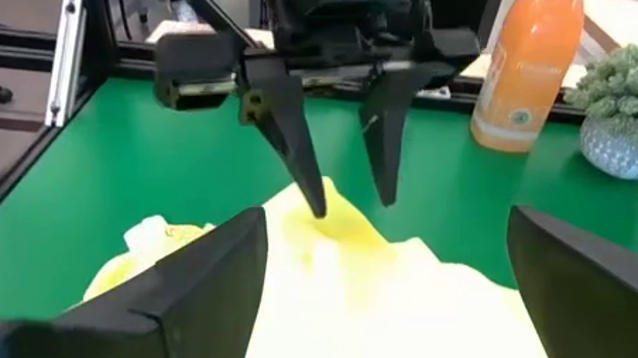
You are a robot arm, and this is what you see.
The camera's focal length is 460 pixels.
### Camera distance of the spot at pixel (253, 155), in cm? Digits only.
49.5

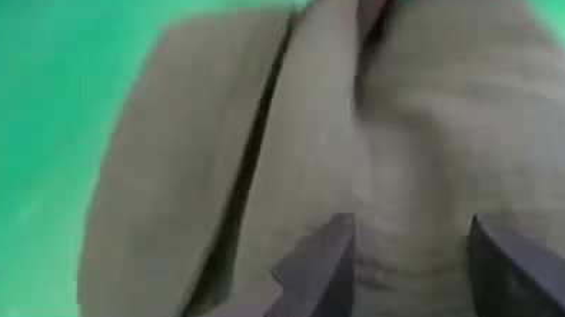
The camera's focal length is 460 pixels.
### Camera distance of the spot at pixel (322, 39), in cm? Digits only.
17.4

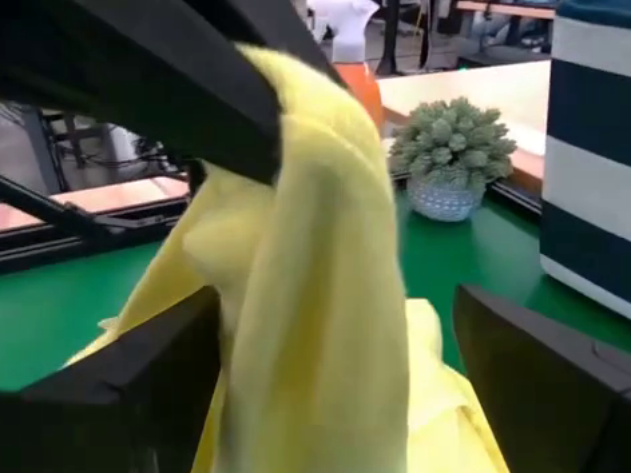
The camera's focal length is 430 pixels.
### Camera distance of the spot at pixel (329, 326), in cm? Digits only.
7.3

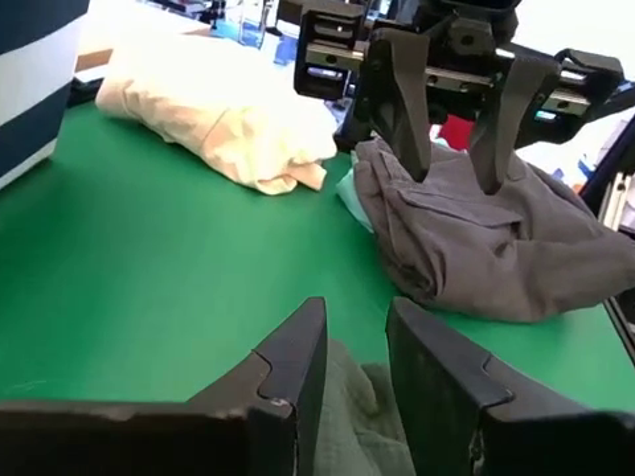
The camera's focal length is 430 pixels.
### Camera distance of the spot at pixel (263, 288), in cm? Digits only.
37.6

